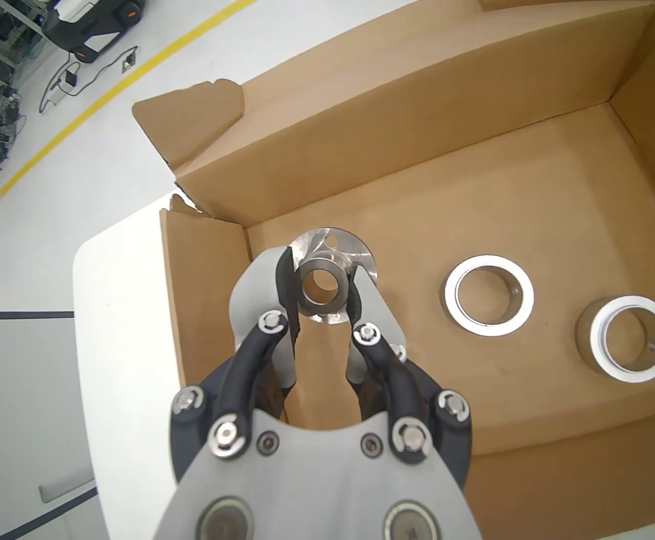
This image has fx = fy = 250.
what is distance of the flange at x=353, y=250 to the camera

about 0.130 metres

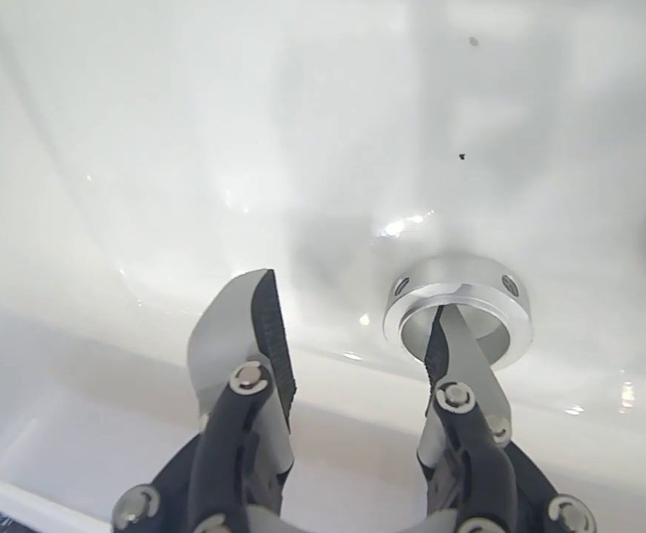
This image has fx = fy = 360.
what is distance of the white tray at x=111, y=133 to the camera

about 0.124 metres

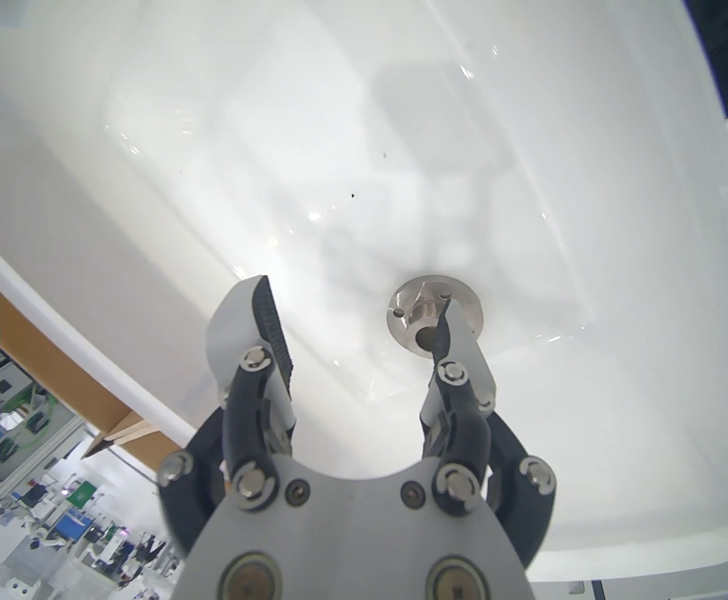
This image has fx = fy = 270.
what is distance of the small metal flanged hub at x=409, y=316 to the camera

about 0.152 metres

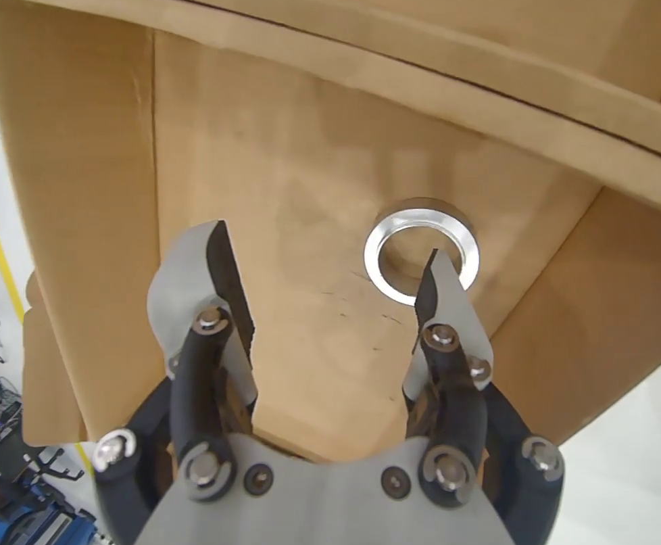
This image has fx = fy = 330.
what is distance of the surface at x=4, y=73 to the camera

about 0.102 metres

